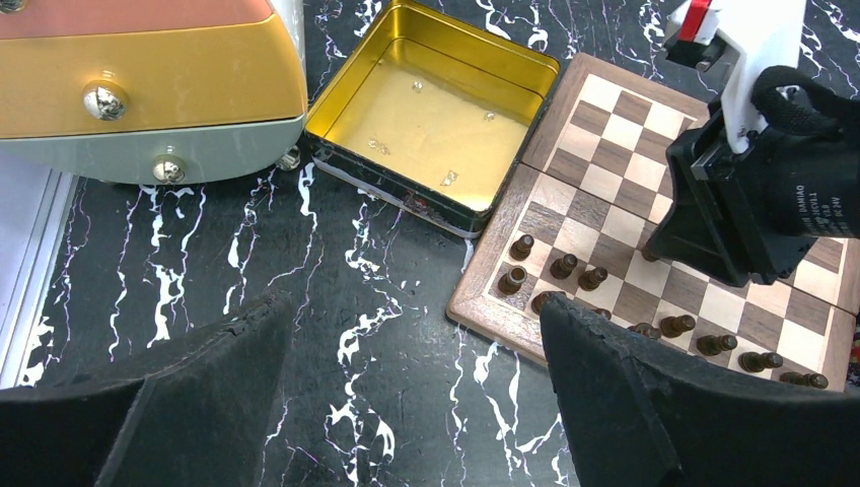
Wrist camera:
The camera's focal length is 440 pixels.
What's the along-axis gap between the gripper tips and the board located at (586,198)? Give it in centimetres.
About 18.5 centimetres.
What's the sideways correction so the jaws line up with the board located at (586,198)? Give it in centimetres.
Right: 14.0 centimetres.
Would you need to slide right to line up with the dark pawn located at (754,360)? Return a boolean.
True
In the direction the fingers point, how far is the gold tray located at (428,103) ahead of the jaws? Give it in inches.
About 11.5 inches.
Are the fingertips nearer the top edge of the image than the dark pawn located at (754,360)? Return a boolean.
True.
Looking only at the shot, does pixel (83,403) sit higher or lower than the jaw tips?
Lower.
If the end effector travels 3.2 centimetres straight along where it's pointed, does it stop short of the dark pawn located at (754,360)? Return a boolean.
True
